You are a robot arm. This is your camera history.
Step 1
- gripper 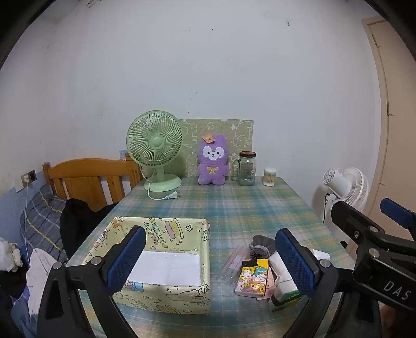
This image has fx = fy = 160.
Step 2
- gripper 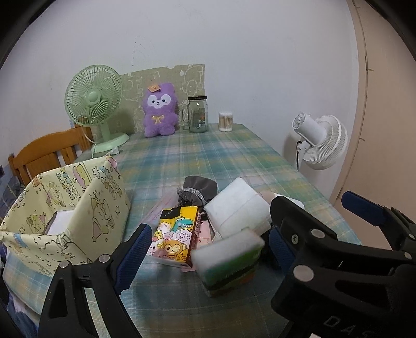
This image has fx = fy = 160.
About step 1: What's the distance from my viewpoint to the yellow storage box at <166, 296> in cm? ~16.3 cm
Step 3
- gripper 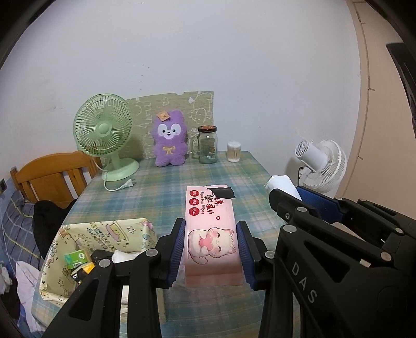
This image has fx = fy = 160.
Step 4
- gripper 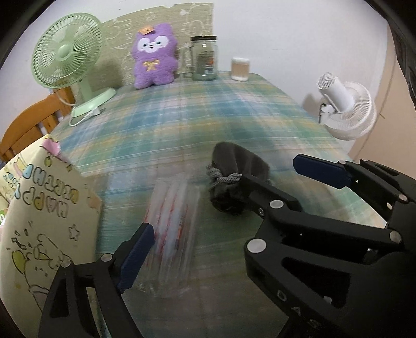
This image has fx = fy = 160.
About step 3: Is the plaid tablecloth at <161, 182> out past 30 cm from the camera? yes
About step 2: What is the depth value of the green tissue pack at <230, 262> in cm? ~10.6 cm
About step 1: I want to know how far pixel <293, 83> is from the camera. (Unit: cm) ~61.3 cm
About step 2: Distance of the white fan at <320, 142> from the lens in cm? ~59.2 cm
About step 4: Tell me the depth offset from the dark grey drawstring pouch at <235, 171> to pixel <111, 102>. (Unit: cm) ~21.6 cm
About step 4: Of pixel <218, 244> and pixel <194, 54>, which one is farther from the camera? pixel <194, 54>
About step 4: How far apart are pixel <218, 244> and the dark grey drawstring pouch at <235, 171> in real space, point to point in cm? ~6.1 cm
